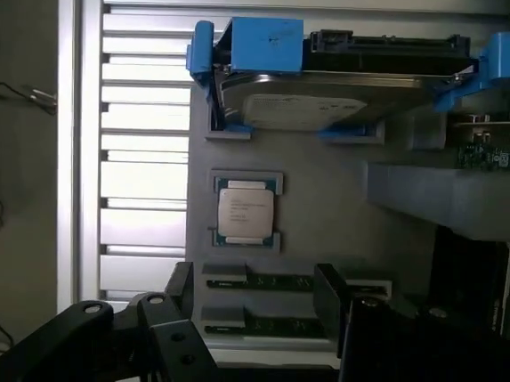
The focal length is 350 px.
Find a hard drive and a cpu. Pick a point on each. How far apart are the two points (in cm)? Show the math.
Hard drive: at (333, 103), depth ~ 17.4 cm
Cpu: at (246, 209), depth ~ 27.1 cm
Offset in the image plane ~ 7.2 cm
Depth offset = 27.1 - 17.4 = 9.7 cm
Distance = sqrt(offset in the image plane**2 + depth offset**2) = sqrt(7.2**2 + 9.7**2) = 12.1 cm
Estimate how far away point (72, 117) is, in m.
0.289
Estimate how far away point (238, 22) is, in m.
0.128
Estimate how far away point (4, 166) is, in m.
1.131
